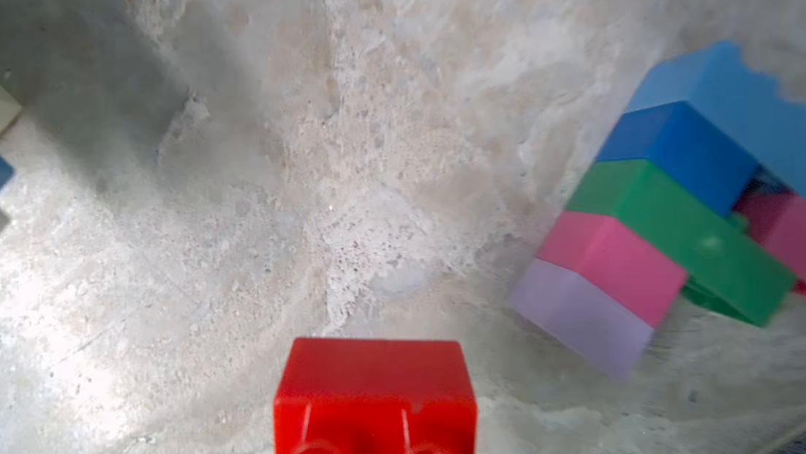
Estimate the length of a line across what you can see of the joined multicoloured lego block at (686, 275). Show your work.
True span ≈ 9.6 cm
Endpoints: (624, 376), (794, 103)
Span in the image = sqrt((794 - 624)^2 + (376 - 103)^2) = 322 px
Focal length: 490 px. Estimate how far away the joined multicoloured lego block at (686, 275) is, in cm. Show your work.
Depth = focal length * true span / span in the image = 490 * 9.6 / 322 = 14.6 cm
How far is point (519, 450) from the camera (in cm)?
18.4
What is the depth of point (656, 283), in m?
0.151
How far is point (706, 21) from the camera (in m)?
0.182
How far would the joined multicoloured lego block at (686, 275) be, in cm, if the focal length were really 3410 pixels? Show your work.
Depth = focal length * true span / span in the image = 3410 * 9.6 / 322 = 101.7 cm
